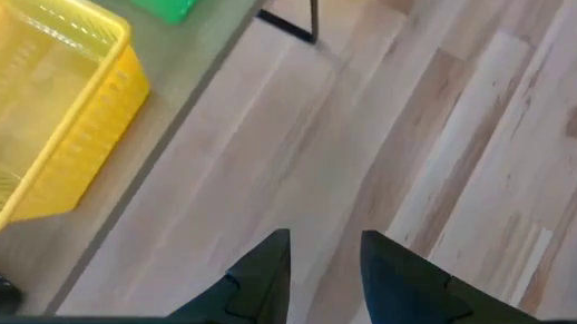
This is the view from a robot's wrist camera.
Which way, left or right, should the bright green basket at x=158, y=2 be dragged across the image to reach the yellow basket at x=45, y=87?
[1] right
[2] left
2
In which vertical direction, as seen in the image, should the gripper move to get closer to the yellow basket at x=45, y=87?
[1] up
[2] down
1
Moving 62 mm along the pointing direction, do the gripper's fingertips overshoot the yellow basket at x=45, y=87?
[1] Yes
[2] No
2
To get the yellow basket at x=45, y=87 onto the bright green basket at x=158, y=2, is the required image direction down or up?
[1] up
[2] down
1
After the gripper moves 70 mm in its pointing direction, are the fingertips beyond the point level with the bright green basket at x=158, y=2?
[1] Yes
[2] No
2
